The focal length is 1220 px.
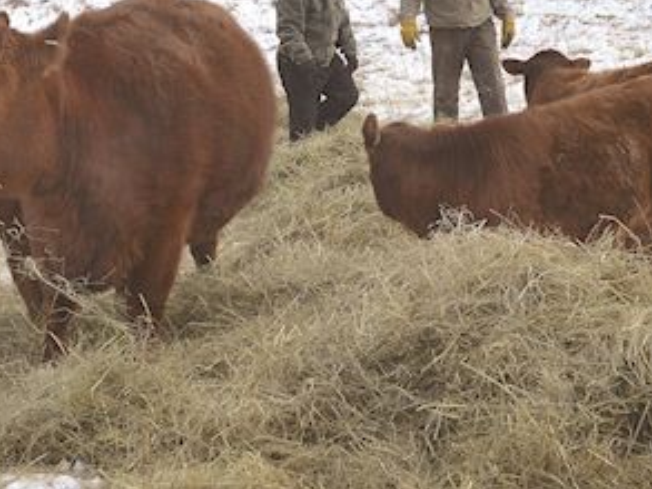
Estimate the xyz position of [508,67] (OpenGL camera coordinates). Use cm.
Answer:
(157, 152, -1055)

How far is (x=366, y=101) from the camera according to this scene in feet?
46.9

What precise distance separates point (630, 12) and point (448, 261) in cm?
1422

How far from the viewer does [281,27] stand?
10.6 m

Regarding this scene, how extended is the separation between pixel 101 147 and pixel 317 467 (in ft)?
7.49

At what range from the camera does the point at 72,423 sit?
4.81m

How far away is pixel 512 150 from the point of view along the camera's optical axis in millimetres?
6924

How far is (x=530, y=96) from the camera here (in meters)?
10.2

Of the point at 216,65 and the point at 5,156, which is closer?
the point at 5,156

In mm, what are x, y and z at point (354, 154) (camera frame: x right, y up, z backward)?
(229, 710, -9656)

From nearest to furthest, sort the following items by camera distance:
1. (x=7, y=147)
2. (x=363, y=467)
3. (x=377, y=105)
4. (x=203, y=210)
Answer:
(x=363, y=467), (x=7, y=147), (x=203, y=210), (x=377, y=105)

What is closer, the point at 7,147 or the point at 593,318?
the point at 593,318

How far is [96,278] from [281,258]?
141 centimetres

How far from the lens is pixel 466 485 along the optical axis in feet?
11.9

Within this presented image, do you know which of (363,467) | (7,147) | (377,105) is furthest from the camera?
(377,105)

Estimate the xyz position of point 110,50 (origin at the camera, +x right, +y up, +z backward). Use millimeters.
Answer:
(-1094, 985, -6206)

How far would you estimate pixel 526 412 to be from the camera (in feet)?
13.4

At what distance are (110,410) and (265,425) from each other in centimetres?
73

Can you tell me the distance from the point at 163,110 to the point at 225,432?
2.27 m

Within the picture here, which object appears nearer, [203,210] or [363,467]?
[363,467]

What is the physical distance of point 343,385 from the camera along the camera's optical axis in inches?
184

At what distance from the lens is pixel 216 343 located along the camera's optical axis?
5610 mm

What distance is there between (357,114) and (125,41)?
19.2 ft
